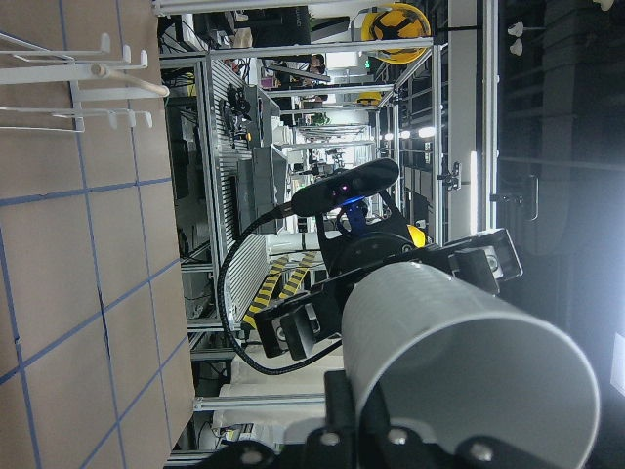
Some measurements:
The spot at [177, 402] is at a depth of 4.2 feet.
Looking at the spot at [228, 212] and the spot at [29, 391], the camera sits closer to the spot at [29, 391].
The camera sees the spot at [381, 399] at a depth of 0.4 feet.
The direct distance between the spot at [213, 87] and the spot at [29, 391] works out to 4.8 feet.
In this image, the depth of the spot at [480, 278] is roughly 0.8 feet.
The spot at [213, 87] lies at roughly 6.1 feet from the camera.
